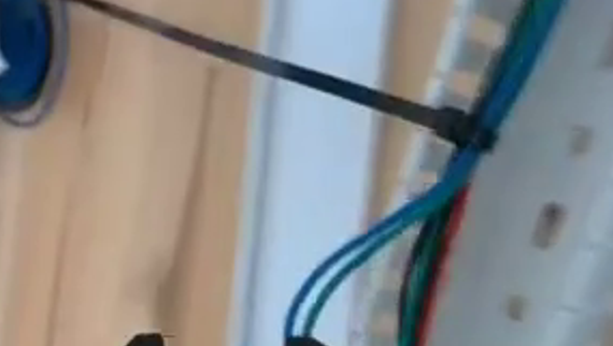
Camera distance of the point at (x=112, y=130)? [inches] Roughly 12.5in.
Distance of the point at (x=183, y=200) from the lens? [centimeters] It's roughly 29.0cm from the lens.
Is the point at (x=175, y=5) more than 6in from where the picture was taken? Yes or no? Yes.
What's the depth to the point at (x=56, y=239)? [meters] Roughly 0.339m.
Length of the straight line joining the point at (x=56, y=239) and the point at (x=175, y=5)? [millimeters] approx 132mm
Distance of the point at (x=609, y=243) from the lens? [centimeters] Close to 20.2cm.
